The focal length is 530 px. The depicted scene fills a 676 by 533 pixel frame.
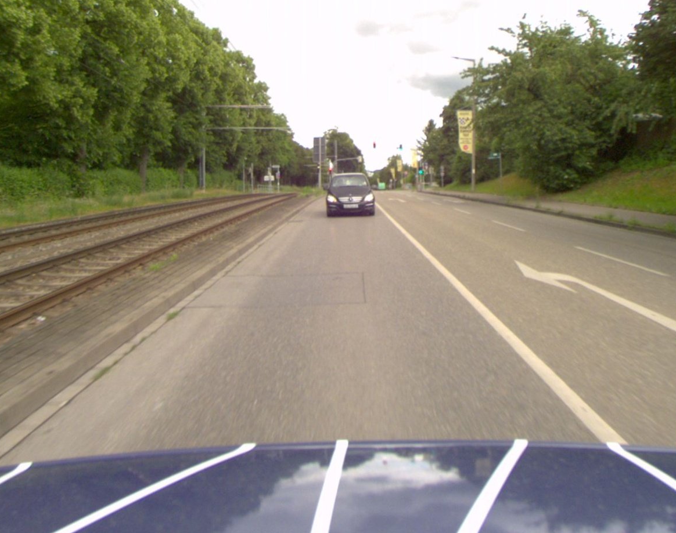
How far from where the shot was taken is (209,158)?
157 feet

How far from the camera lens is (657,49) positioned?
458 inches

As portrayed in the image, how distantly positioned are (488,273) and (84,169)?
2442cm

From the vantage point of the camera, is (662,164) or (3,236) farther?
(662,164)

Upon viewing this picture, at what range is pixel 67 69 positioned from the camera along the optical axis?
22.3m

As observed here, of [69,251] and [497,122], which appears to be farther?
[497,122]

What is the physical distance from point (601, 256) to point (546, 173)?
18.0 m

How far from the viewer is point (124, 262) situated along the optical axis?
10788mm

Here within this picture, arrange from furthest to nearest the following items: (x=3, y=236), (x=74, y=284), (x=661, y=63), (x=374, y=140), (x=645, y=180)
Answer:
(x=374, y=140)
(x=645, y=180)
(x=3, y=236)
(x=661, y=63)
(x=74, y=284)

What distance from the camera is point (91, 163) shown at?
27.3 meters

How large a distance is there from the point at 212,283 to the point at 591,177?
23.3 meters

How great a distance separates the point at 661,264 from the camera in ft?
30.4

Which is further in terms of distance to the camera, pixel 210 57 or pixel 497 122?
pixel 210 57

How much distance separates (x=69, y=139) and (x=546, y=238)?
2195cm

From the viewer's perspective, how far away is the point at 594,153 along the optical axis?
24.7 m

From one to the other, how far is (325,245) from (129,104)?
19.5 m

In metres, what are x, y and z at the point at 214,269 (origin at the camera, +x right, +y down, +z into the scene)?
(-2.04, 0.00, 8.93)

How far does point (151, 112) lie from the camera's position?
110ft

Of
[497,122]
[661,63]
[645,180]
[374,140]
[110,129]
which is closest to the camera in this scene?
[661,63]

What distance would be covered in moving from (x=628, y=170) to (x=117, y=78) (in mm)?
24970

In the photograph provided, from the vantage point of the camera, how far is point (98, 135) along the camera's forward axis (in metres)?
28.0

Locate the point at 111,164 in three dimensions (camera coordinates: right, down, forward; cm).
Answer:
(-1314, -605, 3034)

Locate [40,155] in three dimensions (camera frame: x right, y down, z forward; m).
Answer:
(-13.91, -5.31, 24.40)
